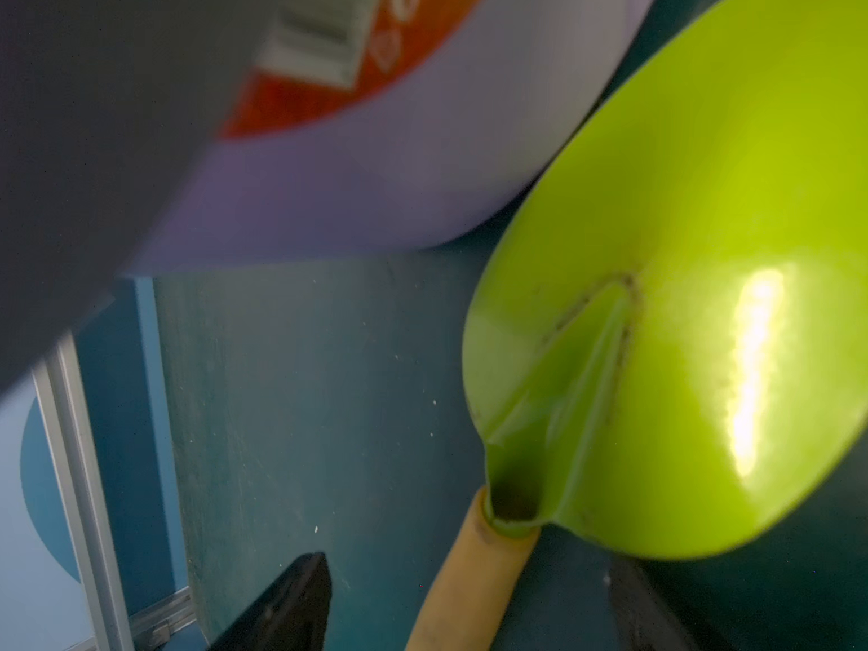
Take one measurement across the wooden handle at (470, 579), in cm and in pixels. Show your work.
Actual size ≈ 2.0 cm
Endpoints: (441, 567), (510, 597)
Size in pixels = √((510 - 441)² + (597 - 567)²) = 75 px
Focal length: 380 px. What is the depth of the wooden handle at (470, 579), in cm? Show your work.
Distance = focal length × actual size / size in pixels = 380 × 2.0 / 75 = 10.1 cm
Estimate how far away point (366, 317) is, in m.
0.14
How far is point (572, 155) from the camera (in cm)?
7.6
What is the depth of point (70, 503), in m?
0.36
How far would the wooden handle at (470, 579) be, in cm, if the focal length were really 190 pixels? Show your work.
Distance = focal length × actual size / size in pixels = 190 × 2.0 / 75 = 5.1 cm
